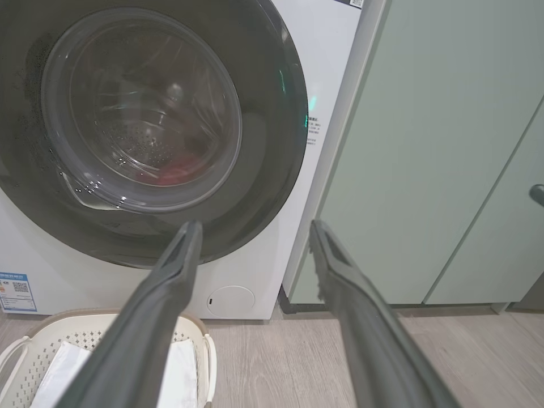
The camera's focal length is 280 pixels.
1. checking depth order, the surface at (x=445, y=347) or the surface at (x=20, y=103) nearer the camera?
The surface at (x=20, y=103)
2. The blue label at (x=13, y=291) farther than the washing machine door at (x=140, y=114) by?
3.8in
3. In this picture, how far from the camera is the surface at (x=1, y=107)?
14.4in
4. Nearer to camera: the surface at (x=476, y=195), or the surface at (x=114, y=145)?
The surface at (x=114, y=145)
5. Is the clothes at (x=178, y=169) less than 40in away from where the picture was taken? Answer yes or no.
Yes
